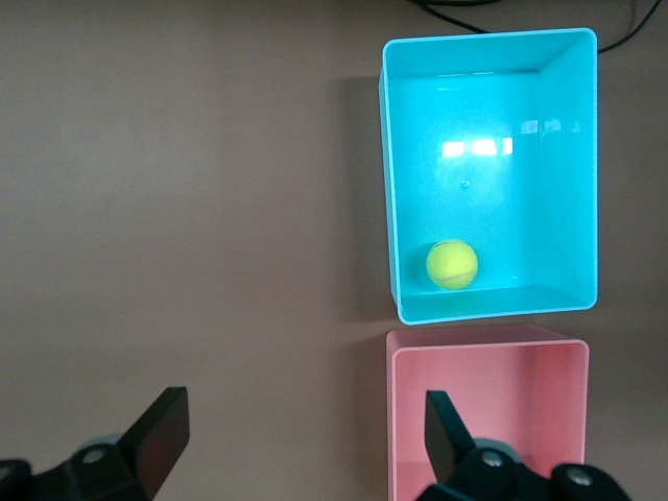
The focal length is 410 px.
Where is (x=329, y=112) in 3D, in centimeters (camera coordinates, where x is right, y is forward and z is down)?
(-1.0, 54.1, -18.8)

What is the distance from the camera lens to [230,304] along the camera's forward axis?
22.15 inches

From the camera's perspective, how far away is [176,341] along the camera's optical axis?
56.5 cm

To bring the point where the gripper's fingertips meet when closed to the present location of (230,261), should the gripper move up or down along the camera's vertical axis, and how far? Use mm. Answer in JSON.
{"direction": "up", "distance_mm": 47}

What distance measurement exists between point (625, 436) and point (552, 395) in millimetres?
162

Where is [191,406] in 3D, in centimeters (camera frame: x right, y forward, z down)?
(-20.8, 57.5, 22.1)

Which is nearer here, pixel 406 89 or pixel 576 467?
pixel 576 467

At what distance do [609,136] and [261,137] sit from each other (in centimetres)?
48.0

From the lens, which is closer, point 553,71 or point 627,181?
point 553,71

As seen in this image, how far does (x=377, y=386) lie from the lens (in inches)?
22.97

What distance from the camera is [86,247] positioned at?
21.54 inches

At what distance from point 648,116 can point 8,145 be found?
0.869 metres

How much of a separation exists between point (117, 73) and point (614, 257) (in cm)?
73.0

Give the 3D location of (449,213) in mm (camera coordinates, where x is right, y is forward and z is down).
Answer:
(157, 564, -54)

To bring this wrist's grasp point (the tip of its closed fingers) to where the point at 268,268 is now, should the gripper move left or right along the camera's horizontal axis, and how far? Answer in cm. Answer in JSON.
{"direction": "left", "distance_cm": 8.3}

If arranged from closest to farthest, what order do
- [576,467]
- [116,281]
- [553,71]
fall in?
[576,467] < [553,71] < [116,281]

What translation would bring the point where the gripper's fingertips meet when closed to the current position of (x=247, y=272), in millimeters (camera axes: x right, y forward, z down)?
(-112, 395, -31)

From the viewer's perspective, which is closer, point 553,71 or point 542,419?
point 553,71

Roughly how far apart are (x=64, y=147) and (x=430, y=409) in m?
0.591

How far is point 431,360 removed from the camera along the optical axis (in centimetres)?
58.4

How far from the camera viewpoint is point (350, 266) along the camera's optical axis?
0.564 m

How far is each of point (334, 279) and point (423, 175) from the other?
18.8 centimetres

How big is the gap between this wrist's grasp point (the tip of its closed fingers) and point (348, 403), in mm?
451

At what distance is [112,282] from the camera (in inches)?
21.78

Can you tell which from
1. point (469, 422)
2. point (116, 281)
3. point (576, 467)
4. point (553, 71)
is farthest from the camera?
point (469, 422)

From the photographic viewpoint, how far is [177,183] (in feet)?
1.781

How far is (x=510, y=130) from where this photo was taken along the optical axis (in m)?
0.554
